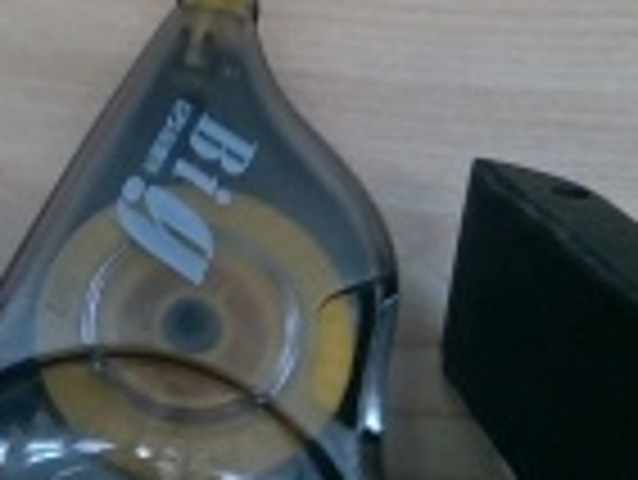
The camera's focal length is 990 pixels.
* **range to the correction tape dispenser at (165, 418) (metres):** 0.075
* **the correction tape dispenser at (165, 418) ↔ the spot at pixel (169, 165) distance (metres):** 0.025
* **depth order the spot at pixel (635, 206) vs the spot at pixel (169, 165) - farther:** spot at pixel (635, 206)
